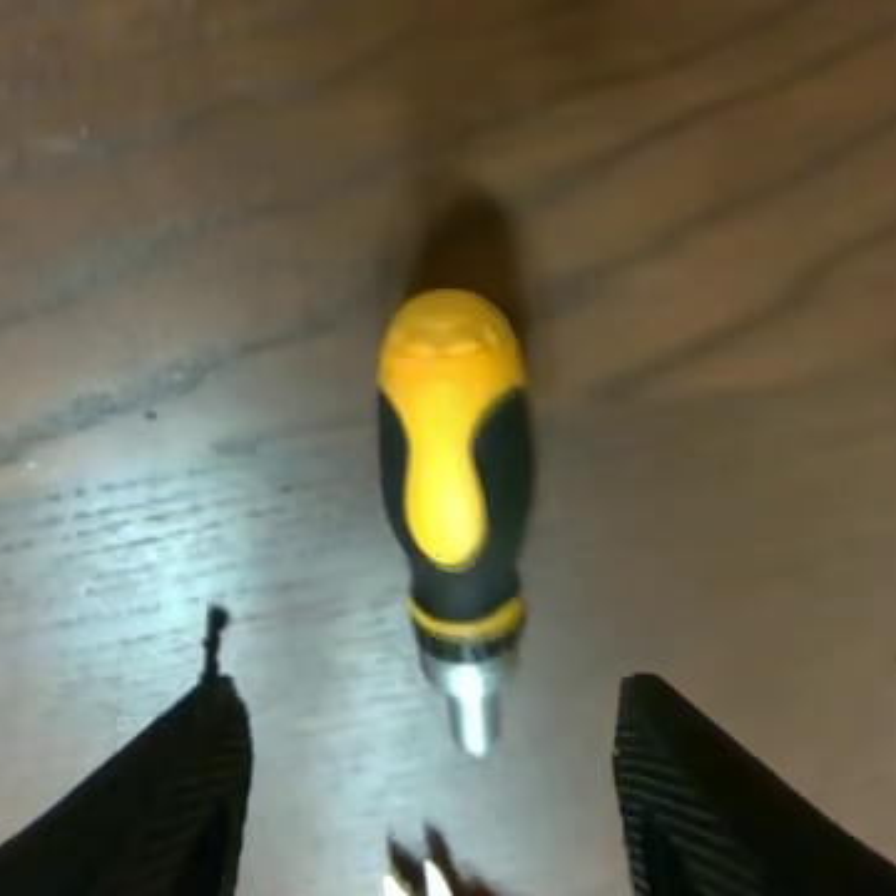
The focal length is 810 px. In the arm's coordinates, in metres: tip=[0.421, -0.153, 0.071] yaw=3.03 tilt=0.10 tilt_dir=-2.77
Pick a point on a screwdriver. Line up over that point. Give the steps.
Screwdriver: pixel (456, 499)
Where the gripper would land: (401, 521)
Error right in the picture ≈ 0.009 m
Error up in the picture ≈ 0.006 m
Picture right, in the arm's axes = (cos(yaw), sin(yaw)) = (cos(3.03), sin(3.03)) = (-0.994, 0.111)
Picture up, in the arm's axes = (-sin(yaw), cos(yaw)) = (-0.111, -0.994)
Move = error right × picture right + error up × picture up = 0.009 × (-0.994, 0.111) + 0.006 × (-0.111, -0.994) = (-0.010, -0.005) m
Goal = tip + move = (0.421, -0.153) + (-0.010, -0.005) = (0.411, -0.158) m
Distance to move = √((-0.010)² + (-0.005)²) = 0.011 m
Lined up before the move (within 0.02 m)? 0.011 < 0.02, so yes
